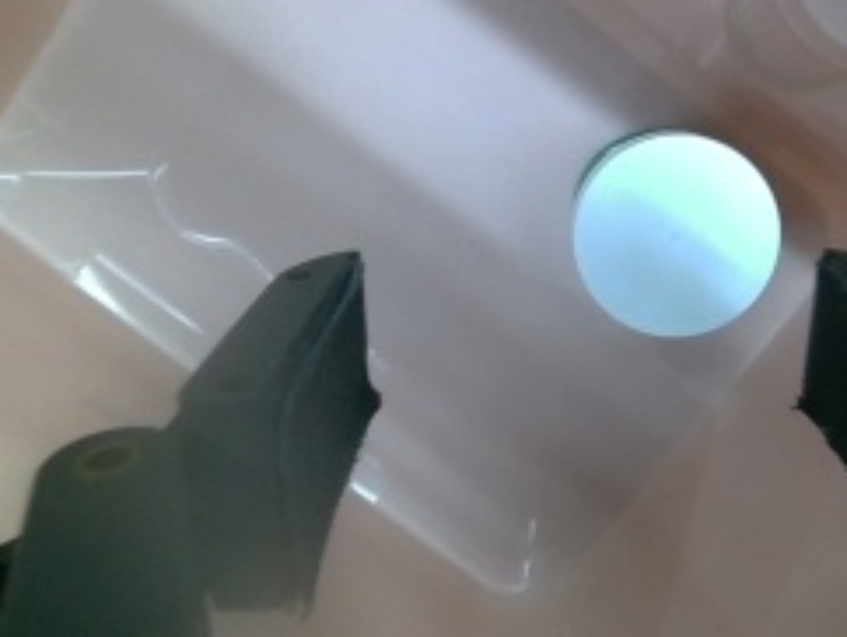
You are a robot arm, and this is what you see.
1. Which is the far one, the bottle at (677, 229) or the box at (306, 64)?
The box
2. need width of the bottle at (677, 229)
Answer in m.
0.041 m
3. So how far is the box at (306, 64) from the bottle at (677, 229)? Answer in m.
0.112 m
